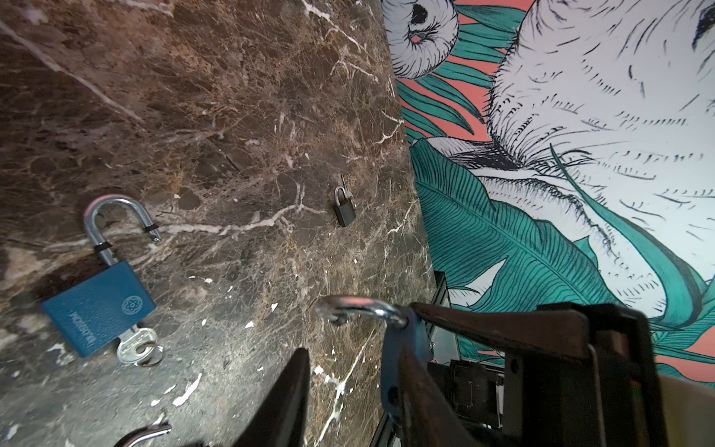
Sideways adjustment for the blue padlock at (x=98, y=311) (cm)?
left 13.6 centimetres
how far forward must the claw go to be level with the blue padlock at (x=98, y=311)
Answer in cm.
about 4.1 centimetres
